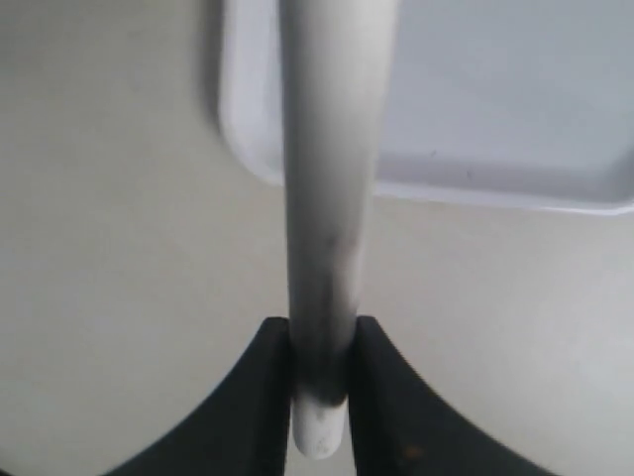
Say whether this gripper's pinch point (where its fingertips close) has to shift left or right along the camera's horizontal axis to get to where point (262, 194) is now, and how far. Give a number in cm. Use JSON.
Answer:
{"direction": "left", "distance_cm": 2.6}

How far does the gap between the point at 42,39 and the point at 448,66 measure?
0.17 meters

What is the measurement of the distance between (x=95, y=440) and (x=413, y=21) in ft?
0.91

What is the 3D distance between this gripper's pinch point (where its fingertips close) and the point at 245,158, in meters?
0.12

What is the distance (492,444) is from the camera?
0.224 feet

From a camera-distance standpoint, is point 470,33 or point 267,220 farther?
point 267,220

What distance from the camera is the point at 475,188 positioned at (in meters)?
0.22

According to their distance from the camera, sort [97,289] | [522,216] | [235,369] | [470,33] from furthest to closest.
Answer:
[97,289], [522,216], [470,33], [235,369]

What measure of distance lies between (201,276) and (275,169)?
0.224ft

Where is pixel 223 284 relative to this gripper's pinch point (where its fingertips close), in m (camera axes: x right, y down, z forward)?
(-0.047, -0.002, 0.122)

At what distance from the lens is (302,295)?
9.8cm

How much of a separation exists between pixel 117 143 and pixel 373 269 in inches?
5.18

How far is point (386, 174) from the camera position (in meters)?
0.22

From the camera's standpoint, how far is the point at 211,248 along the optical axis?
0.24m

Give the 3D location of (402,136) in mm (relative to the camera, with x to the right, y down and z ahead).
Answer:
(38, -36, 212)

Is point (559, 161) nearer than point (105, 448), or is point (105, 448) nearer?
point (559, 161)

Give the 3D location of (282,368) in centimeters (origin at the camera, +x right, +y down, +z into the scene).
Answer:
(-0.6, 2.9, 9.7)

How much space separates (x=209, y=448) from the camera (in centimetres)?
6.6

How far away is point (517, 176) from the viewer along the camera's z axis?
215mm

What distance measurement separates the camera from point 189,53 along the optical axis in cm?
20.5

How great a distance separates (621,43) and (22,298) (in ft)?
0.97

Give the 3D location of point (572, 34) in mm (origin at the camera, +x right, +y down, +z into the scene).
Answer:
(102, -73, 196)

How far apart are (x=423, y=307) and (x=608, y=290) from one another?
0.09m

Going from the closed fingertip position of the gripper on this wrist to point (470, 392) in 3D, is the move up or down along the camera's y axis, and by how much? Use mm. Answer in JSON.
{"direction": "down", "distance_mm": 58}

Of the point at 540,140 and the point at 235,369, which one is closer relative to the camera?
the point at 235,369

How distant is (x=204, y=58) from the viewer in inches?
8.10

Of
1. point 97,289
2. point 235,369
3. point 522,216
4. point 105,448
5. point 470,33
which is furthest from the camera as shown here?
point 105,448
